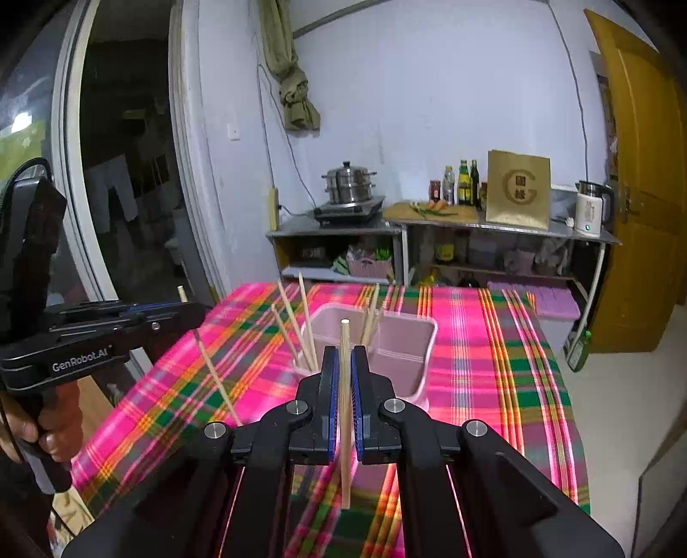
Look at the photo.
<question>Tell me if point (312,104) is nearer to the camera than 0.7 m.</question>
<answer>Nope</answer>
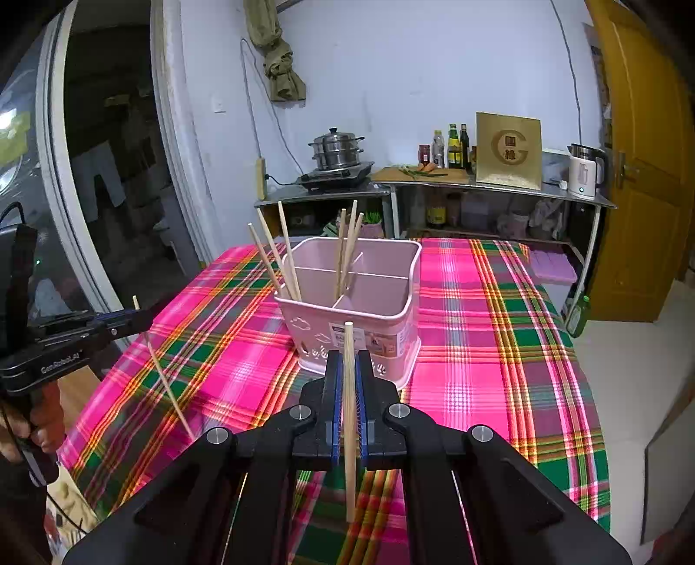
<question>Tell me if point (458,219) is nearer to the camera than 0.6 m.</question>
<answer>Nope</answer>
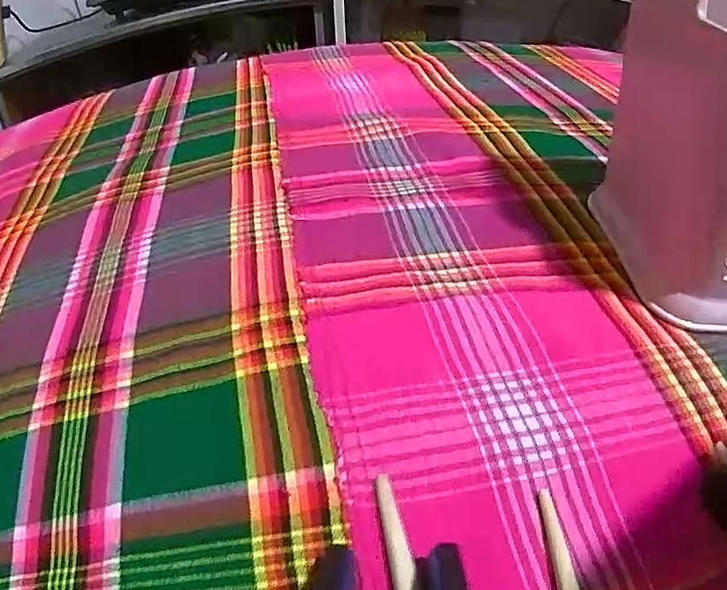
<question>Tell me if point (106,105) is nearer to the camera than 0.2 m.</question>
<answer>Nope</answer>
